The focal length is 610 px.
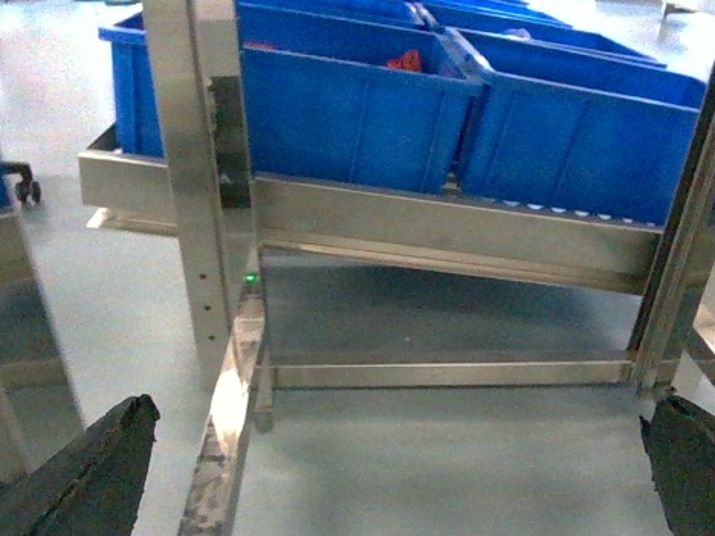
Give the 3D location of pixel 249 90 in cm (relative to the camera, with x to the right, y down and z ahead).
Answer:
(-13.6, -22.3, 76.9)

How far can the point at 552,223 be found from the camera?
2.777 ft

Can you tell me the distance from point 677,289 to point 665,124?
22.1 centimetres

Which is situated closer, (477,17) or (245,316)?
(245,316)

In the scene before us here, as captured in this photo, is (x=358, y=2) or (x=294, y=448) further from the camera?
(x=358, y=2)

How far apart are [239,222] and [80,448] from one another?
61.2 cm

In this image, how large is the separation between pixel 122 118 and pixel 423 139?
0.401m

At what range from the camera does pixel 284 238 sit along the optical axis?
2.758ft

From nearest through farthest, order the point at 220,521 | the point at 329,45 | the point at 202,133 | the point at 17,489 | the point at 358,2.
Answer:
1. the point at 17,489
2. the point at 220,521
3. the point at 202,133
4. the point at 329,45
5. the point at 358,2

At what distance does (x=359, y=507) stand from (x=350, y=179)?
1.410ft

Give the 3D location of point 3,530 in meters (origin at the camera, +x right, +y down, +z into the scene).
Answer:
(-0.041, 0.031, 0.070)

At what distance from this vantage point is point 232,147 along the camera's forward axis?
2.090 ft

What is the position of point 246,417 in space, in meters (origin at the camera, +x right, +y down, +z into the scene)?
(-0.113, 0.153, 0.620)

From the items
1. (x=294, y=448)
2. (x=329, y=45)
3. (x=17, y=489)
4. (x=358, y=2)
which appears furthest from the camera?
(x=358, y=2)

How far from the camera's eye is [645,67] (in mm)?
1094

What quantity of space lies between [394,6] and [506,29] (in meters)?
0.272

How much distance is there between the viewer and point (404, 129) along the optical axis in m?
0.807

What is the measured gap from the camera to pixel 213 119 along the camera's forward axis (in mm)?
619

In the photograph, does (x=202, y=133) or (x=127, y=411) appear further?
(x=202, y=133)

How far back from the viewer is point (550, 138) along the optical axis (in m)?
0.826

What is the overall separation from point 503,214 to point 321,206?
24.6 centimetres

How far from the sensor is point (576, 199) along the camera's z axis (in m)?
0.883

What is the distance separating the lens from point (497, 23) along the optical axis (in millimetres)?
1438
